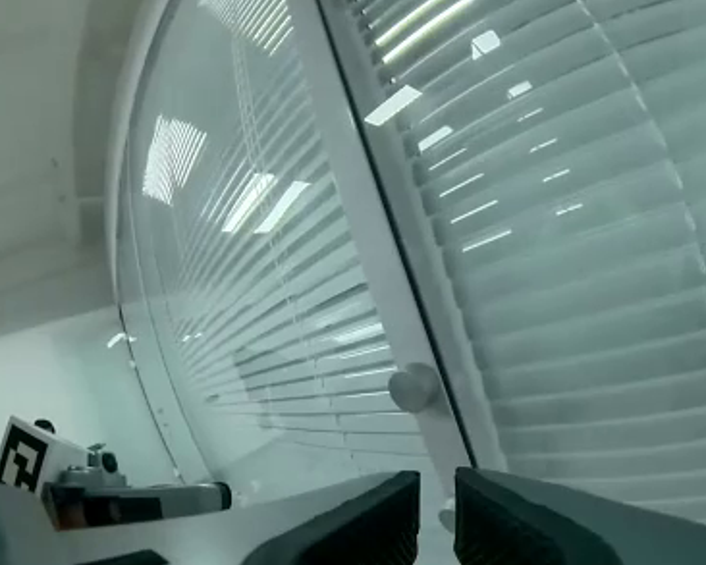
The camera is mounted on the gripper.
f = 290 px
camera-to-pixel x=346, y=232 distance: 25.8 centimetres
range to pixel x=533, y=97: 14.0 centimetres
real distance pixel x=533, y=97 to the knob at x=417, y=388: 20.0 centimetres
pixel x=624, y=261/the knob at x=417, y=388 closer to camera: pixel x=624, y=261
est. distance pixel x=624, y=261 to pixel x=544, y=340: 6.5 centimetres
